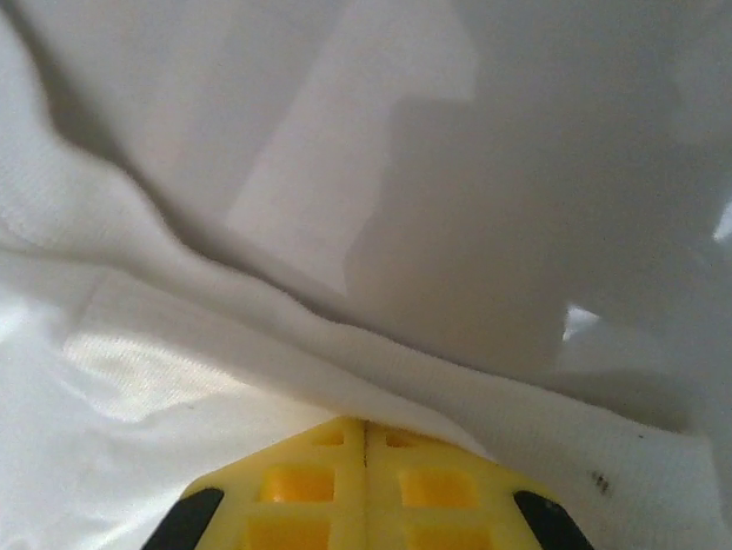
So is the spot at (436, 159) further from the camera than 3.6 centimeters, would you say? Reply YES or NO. YES.
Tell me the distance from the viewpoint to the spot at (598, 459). ~8 centimeters.
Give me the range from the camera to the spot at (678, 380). ~7 centimeters.
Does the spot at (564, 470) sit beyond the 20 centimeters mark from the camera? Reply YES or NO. NO.
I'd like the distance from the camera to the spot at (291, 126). ~7 centimeters.
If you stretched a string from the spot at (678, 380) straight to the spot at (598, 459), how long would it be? ~2 centimeters.
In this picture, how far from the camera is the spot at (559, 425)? ~8 centimeters.
